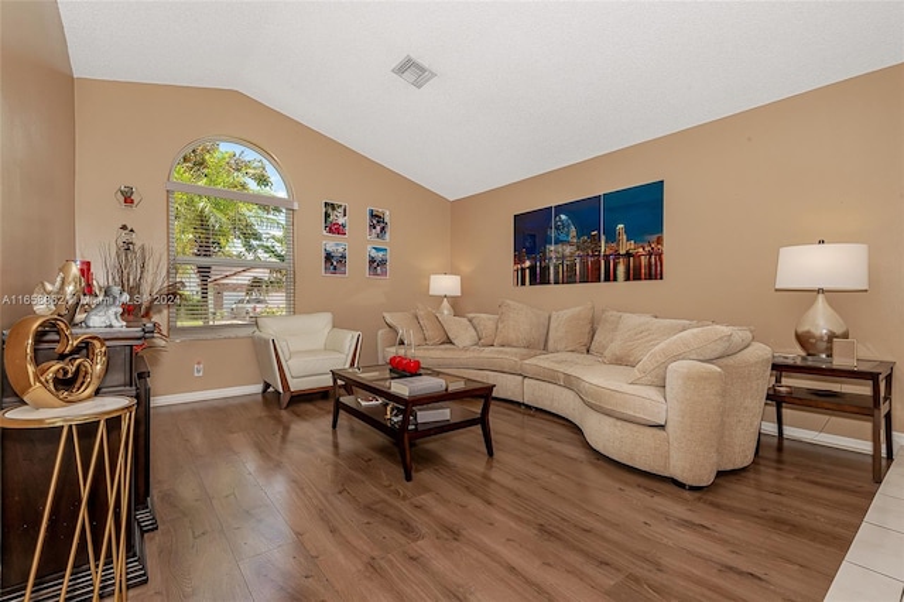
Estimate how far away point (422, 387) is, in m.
2.541
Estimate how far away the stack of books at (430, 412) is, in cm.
265.4
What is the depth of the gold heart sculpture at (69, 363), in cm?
129.3
